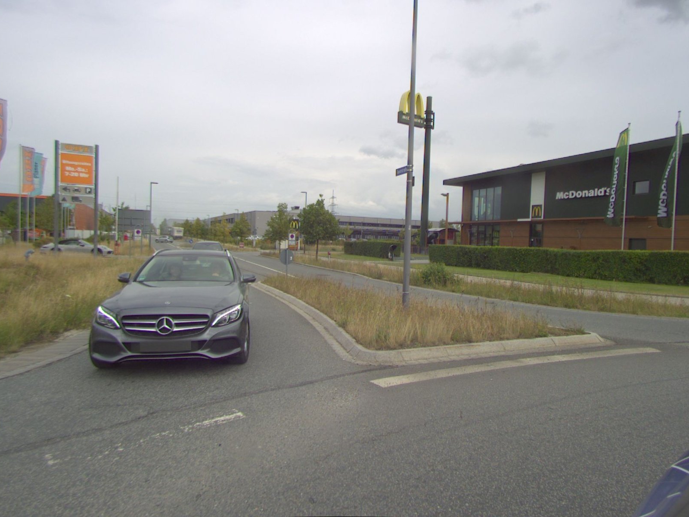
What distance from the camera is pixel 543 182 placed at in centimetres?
4253

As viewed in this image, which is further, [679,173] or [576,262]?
[679,173]

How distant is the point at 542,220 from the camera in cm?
4269

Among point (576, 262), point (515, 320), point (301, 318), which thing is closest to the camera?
point (515, 320)

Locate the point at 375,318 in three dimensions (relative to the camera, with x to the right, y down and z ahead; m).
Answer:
(0.53, 0.98, 7.29)

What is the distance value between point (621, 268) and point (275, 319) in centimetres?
1922

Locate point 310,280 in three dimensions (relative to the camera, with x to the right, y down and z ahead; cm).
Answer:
(-120, 74, 1488)

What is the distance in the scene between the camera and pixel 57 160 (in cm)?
2662

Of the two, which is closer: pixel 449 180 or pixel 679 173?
pixel 679 173

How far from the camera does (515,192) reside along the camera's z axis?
45.9 m

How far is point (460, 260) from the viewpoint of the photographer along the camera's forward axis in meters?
31.9

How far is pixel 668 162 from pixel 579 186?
746 centimetres

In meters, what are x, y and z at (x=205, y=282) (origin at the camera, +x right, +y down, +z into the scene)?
(-1.86, 0.31, 5.71)

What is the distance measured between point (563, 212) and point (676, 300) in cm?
3033

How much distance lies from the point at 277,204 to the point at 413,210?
1434 inches

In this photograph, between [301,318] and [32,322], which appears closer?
[32,322]

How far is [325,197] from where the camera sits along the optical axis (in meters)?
33.5

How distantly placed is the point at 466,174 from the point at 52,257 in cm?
4225

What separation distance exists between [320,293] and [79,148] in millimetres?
23972

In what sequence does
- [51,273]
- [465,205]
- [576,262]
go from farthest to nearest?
1. [465,205]
2. [576,262]
3. [51,273]

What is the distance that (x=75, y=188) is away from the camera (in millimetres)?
27088

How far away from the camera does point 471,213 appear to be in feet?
173

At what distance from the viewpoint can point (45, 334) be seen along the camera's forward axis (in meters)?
7.29
